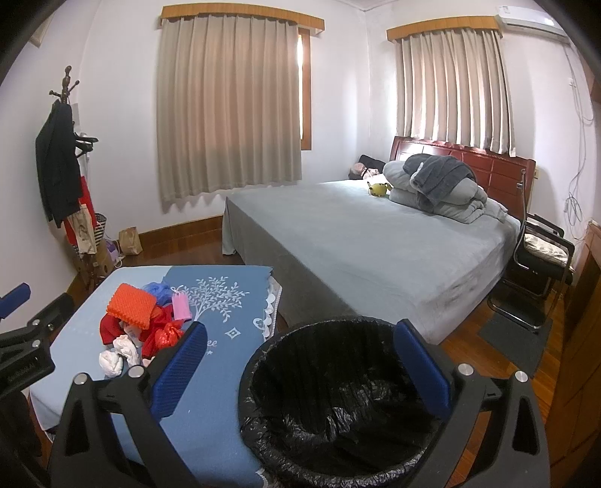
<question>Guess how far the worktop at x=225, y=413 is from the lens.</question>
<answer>10.9 inches from the camera.</answer>
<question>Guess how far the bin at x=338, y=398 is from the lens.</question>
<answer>16.5 inches from the camera.</answer>
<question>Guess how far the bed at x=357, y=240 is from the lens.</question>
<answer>37.1 inches from the camera.</answer>
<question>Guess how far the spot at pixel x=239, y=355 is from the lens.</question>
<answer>15.2 inches from the camera.</answer>
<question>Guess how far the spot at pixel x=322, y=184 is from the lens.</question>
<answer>84.3 inches from the camera.</answer>
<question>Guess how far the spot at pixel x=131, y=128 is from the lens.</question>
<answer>59.0 inches from the camera.</answer>
